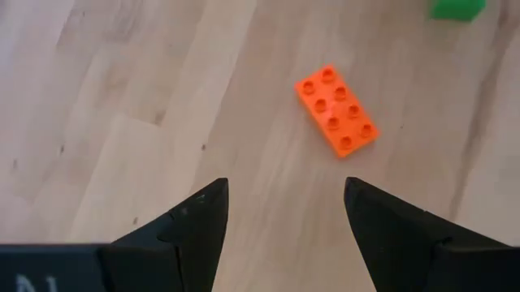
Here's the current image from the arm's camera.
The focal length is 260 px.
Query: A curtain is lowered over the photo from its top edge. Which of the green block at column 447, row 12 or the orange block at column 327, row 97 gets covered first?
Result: The green block.
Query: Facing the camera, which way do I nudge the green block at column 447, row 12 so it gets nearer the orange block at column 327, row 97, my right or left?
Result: Right.
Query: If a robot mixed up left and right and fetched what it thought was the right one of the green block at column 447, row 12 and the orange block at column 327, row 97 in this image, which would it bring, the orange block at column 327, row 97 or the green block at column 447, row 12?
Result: The orange block.
